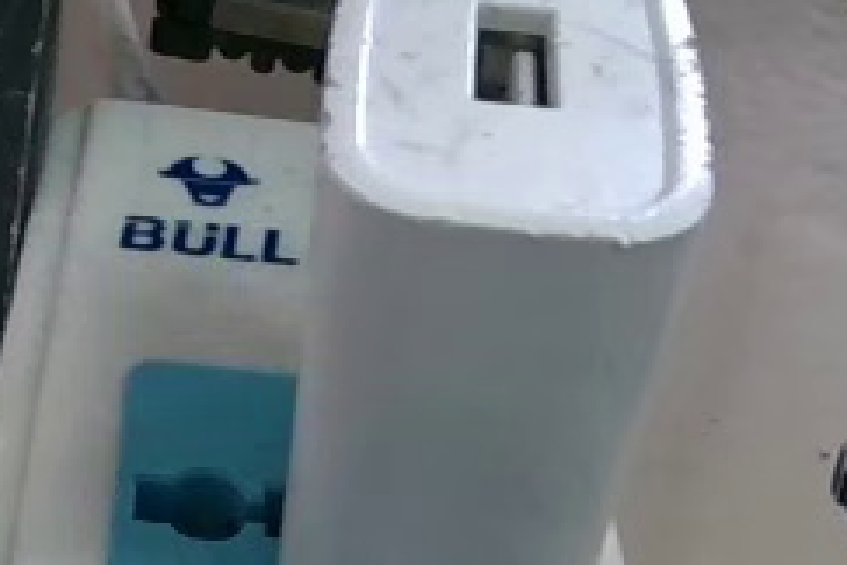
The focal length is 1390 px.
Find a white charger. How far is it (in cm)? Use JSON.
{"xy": [496, 298], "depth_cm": 8.2}
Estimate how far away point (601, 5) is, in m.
0.096
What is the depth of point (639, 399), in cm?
8.7
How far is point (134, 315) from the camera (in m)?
0.138
